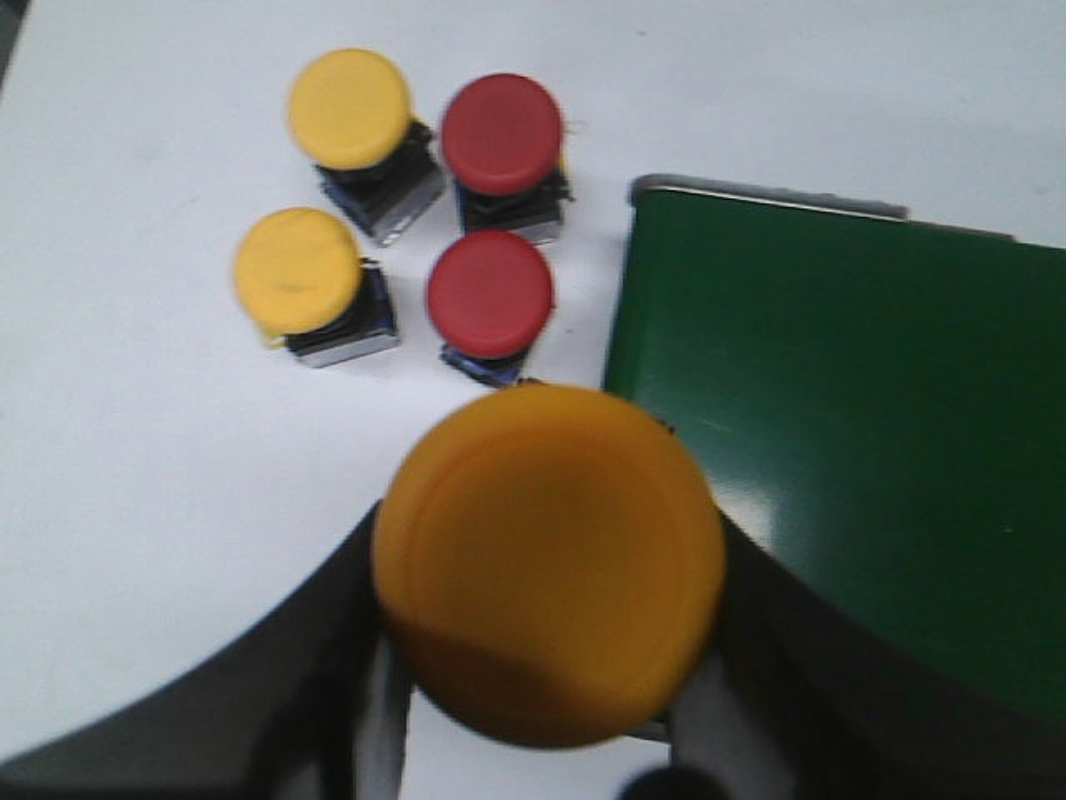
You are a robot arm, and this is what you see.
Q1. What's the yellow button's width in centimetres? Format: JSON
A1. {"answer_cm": 3.9}

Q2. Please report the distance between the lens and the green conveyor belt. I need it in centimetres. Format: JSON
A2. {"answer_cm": 23.3}

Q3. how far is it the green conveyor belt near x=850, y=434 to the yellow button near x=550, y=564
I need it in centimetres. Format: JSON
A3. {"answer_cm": 16.8}

